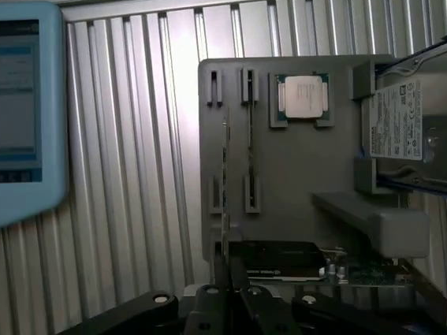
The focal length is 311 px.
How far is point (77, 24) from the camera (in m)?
0.339
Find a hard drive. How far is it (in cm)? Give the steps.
Pixel: (403, 126)
Opposite edges: (408, 56), (408, 186)
Size in pixels = 186 - 56 = 130 px
True size ≈ 10.4 cm
Depth = focal length × true size / size in pixels = 311 × 10.4 / 130 = 24.9 cm
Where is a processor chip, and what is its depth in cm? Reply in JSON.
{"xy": [303, 97], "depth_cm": 31.1}
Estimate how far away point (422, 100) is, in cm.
22.3
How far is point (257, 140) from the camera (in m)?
0.327
